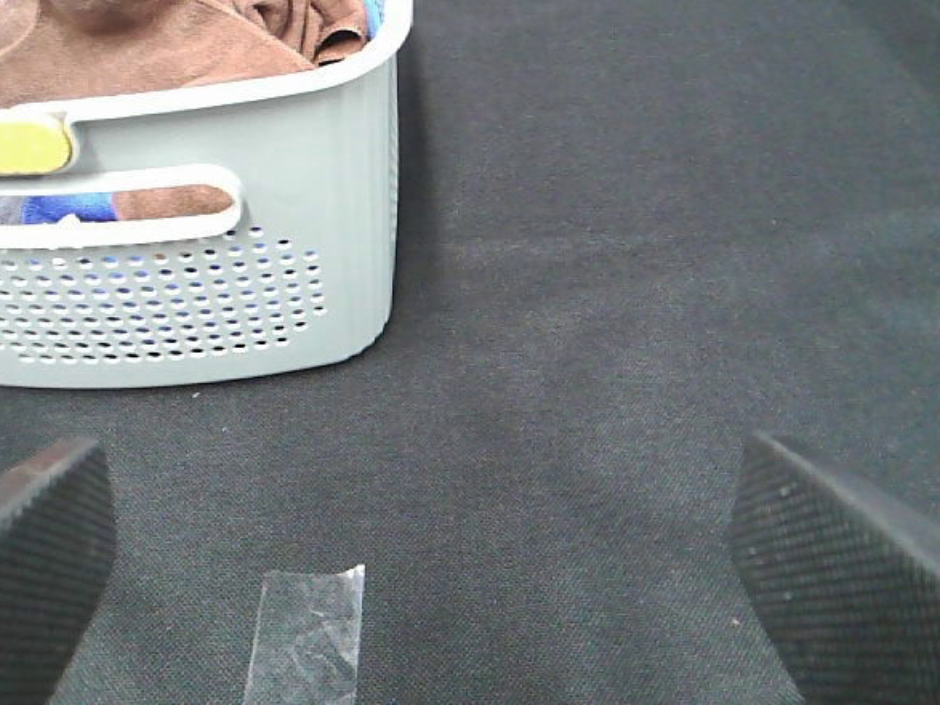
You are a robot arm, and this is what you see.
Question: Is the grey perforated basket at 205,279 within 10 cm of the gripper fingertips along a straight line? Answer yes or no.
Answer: no

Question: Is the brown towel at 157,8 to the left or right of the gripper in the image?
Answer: left

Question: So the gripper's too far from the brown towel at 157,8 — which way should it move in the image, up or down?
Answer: up

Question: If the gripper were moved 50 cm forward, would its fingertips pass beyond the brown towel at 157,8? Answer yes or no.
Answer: yes

